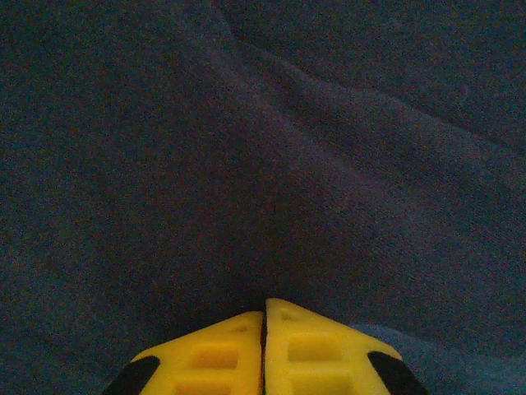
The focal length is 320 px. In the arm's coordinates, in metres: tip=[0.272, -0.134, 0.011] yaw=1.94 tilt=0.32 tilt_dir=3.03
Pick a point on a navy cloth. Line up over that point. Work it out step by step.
Navy cloth: pixel (263, 148)
Where the gripper would land: (262, 315)
Gap right in the image: about 0.002 m
Gap up in the image: about 0.049 m
Image right, in the arm's axes = (cos(yaw), sin(yaw)) = (cos(1.94), sin(1.94)) = (-0.361, 0.933)
Image up, in the arm's axes = (-sin(yaw), cos(yaw)) = (-0.933, -0.361)
Move = gap right * image right + gap up * image up = 0.002 * (-0.361, 0.933) + 0.049 * (-0.933, -0.361) = (-0.046, -0.016) m
Goal = tip + move = (0.272, -0.134) + (-0.046, -0.016) = (0.226, -0.150) m
Length of the move = sqrt((-0.046)^2 + (-0.016)^2) = 0.049 m
Lined up to begin with (within 0.02 m)? 0.049 >= 0.02, so no
